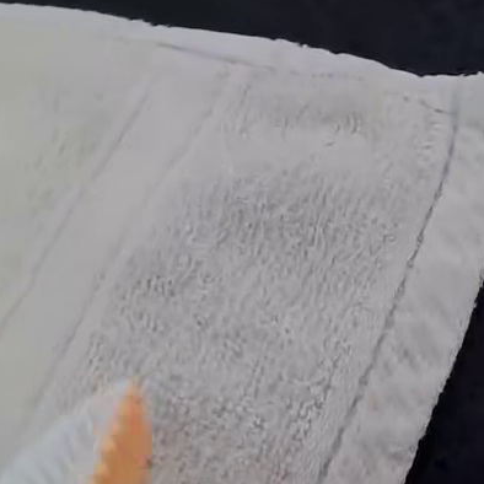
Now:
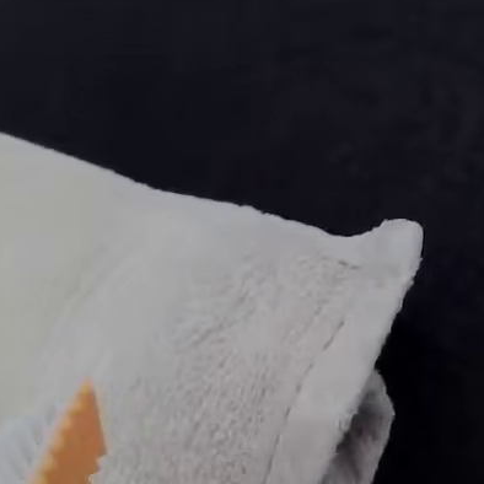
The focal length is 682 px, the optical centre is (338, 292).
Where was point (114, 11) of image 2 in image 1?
out of view
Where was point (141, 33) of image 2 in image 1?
out of view
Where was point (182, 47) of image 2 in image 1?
out of view
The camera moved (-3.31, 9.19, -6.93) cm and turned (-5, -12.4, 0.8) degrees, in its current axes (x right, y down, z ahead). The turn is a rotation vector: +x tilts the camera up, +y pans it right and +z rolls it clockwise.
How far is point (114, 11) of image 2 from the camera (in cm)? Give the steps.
In image 1: out of view, so can't triangulate
Depth: about 25.3 cm
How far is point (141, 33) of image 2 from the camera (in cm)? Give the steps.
In image 1: out of view, so can't triangulate
Depth: about 24.1 cm
